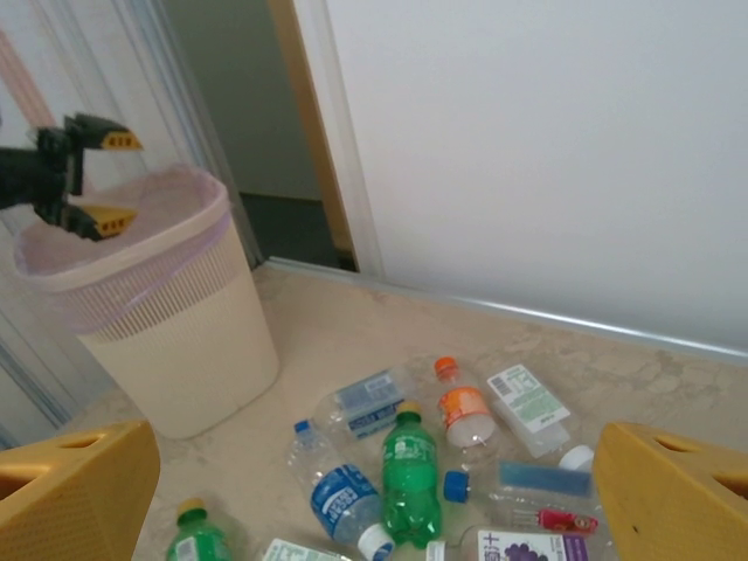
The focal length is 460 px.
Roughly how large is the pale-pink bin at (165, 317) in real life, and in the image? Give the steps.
True span: about 36.9 cm
Edge pixels: (102, 192), (215, 425)
Span in pixels = sqrt((215 - 102)^2 + (425 - 192)^2) = 259 px
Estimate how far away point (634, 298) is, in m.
0.697
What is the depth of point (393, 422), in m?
0.586
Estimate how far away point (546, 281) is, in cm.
76.6
